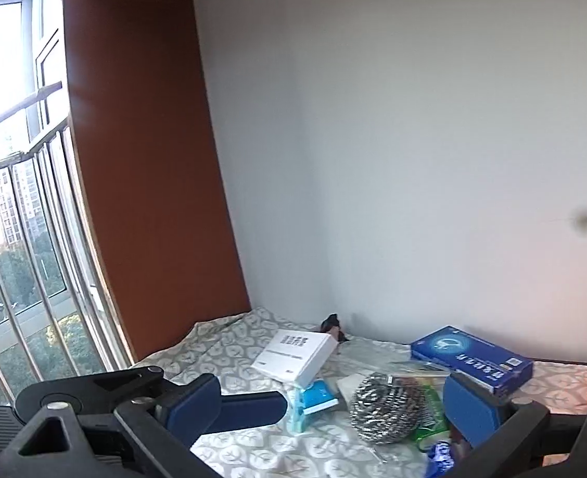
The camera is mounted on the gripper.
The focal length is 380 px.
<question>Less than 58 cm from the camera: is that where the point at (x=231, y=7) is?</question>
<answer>Yes</answer>
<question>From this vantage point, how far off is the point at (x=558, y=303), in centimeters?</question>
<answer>26.7 cm</answer>
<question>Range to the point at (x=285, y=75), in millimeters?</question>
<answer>374 mm</answer>
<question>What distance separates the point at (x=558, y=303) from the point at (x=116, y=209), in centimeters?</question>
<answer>42.0 cm</answer>
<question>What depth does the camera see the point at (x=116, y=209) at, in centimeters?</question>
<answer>36.0 cm</answer>
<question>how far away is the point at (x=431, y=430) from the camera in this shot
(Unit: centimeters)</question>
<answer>21.8 cm</answer>
